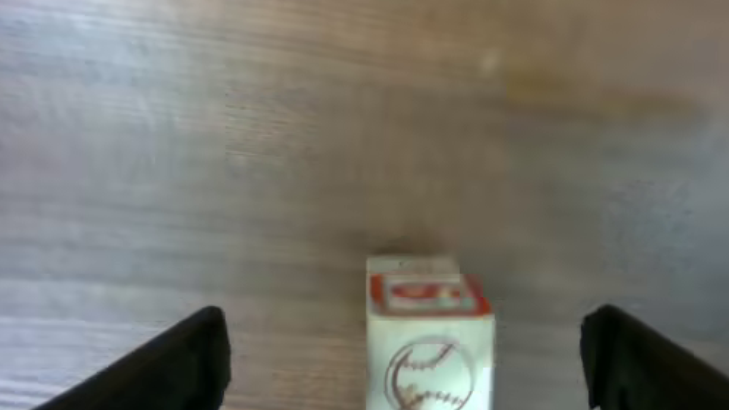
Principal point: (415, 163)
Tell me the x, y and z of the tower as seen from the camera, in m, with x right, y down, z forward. (0.003, 0.042, 0.106)
